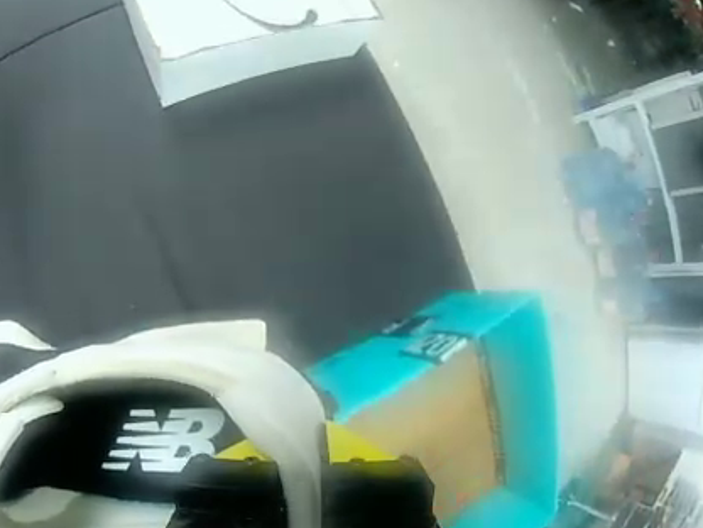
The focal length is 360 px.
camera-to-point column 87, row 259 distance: 326mm
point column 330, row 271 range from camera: 441mm
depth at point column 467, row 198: 1576mm
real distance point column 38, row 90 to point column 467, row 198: 1590mm
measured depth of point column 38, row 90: 298mm
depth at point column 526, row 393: 439mm
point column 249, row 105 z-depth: 415mm
